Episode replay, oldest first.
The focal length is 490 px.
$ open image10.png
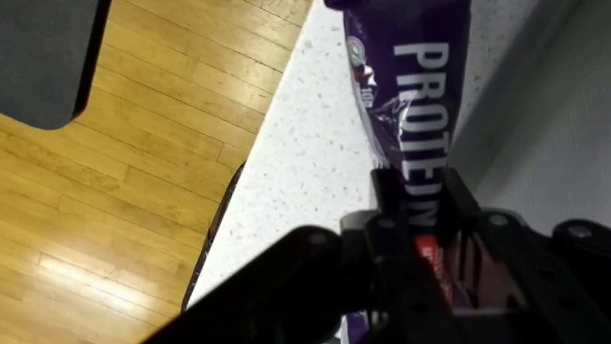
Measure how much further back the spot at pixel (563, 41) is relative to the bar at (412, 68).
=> The depth of the spot at pixel (563, 41) minus the depth of the bar at (412, 68) comes out to 2.9 inches.
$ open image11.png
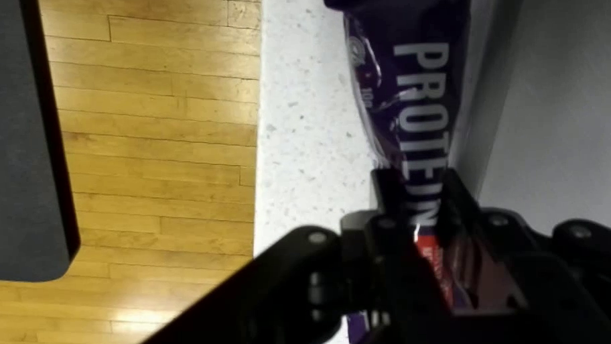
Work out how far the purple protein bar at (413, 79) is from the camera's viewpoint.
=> The depth at the purple protein bar at (413, 79) is 5.4 inches.
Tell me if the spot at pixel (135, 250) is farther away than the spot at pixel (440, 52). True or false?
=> true
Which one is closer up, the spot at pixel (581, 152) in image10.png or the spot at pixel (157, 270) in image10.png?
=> Comparing the spot at pixel (581, 152) in image10.png and the spot at pixel (157, 270) in image10.png, the smaller distance from the camera belongs to the spot at pixel (581, 152) in image10.png.
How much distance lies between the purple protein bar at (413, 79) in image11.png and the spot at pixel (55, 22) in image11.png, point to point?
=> The Euclidean distance from the purple protein bar at (413, 79) in image11.png to the spot at pixel (55, 22) in image11.png measures 44.6 inches.
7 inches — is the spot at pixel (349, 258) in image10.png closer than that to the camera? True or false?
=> true
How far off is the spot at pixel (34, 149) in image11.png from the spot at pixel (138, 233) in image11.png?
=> From the spot at pixel (138, 233) in image11.png to the spot at pixel (34, 149) in image11.png it is 47.0 inches.
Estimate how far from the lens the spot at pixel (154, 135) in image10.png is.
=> Relative to the camera, the spot at pixel (154, 135) in image10.png sits at a depth of 50.3 inches.
